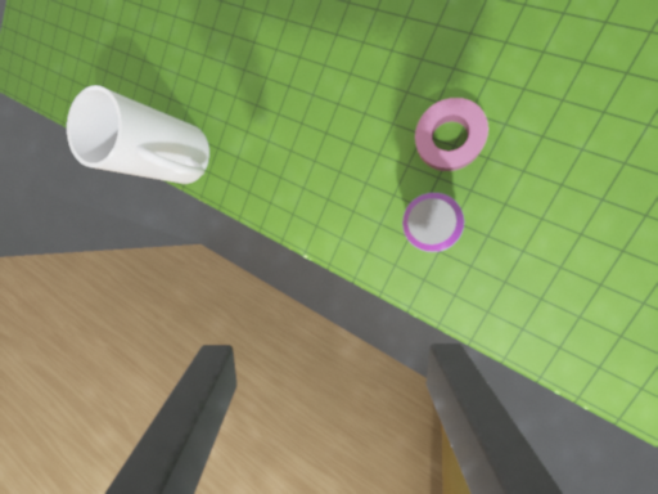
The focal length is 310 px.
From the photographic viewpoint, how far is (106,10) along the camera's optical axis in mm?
431

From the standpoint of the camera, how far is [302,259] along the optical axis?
1075mm

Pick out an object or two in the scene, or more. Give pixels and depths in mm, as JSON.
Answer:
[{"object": "bottle", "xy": [433, 221], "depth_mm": 203}, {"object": "mug", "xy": [134, 138], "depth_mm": 293}]

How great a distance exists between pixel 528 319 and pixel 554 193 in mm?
113

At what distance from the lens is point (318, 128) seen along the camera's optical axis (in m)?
0.336

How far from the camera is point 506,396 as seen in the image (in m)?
0.884

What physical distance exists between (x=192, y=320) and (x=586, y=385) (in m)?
0.722

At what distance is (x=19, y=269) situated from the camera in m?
0.652

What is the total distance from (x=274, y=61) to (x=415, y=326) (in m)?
0.830

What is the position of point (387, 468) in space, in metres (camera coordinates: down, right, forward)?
(0.405, 0.107, 0.564)

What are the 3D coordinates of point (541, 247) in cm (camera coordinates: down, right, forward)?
(0.1, 18.8, 27.3)

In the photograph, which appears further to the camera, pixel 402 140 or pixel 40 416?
pixel 40 416

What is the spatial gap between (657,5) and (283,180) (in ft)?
1.132

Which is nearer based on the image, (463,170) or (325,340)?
(463,170)

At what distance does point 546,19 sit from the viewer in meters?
0.263

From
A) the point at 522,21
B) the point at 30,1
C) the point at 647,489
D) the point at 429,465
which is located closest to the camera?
the point at 522,21

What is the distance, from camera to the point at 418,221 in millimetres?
207

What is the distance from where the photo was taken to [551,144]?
26.6 centimetres
